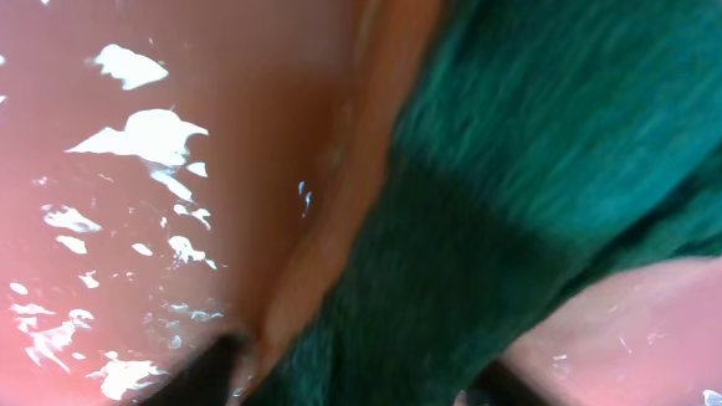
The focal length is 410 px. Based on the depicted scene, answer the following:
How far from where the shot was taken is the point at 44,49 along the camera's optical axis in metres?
0.057

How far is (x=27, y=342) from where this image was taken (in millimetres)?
88

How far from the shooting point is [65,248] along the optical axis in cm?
7.6

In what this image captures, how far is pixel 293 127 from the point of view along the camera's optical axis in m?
0.068

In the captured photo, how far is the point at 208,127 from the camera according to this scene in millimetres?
65

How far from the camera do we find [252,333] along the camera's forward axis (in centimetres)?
9.6

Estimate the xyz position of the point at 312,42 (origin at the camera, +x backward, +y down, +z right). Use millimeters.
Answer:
(-61, -24, -7)

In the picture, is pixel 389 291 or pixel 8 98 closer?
pixel 8 98

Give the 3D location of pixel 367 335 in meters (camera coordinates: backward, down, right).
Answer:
(-0.084, 0.028, 0.001)

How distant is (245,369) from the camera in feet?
0.282

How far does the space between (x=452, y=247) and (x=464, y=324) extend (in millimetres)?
16

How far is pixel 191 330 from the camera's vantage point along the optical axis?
89mm

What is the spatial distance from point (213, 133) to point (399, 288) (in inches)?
1.82

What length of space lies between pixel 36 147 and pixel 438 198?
0.232 feet

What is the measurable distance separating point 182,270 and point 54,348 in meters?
0.041

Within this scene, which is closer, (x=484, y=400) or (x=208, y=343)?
(x=484, y=400)

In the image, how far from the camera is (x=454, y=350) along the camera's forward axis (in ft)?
0.269

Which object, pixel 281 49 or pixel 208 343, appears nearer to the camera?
pixel 281 49

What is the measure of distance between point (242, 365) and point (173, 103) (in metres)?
0.055

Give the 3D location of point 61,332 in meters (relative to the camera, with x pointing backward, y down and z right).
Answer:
(-0.087, 0.029, -0.067)

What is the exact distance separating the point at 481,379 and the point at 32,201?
8.7cm
